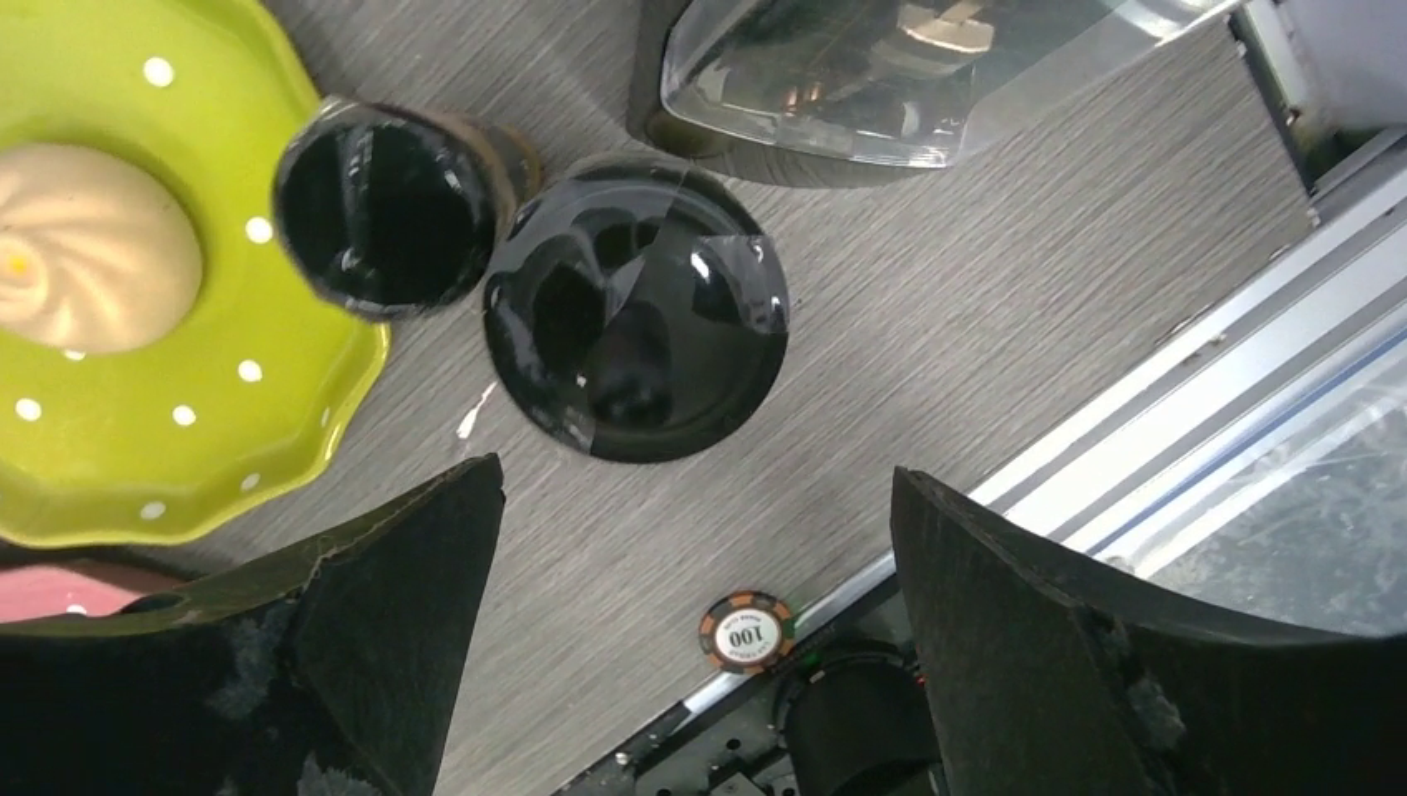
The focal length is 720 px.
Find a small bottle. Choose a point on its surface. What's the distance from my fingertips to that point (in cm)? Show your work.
Where the fingertips would meet: at (692, 481), depth ≈ 14.9 cm
Small bottle: at (402, 183), depth ≈ 13.3 cm
Ahead = object depth − fingertip depth = 13.3 − 14.9 = -1.6 cm
Right of the fingertips ≈ -5.4 cm
Down from the fingertips ≈ -5.7 cm
Total distance = √(ahead² + right² + down²) = √((-1.6)² + (-5.4)² + (-5.7)²) = 8.0 cm
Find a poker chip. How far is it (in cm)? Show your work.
Position in the image: (745, 629)
Edges: (708, 658), (785, 606)
Size in pixels = √((785 − 708)² + (658 − 606)²) = 93 px
Real size ≈ 4.0 cm
Depth = focal length × real size ÷ size in pixels = 720 × 4.0 ÷ 93 = 31.0 cm
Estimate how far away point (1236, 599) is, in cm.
31.9
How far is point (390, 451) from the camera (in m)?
0.26
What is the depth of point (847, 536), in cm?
29.1
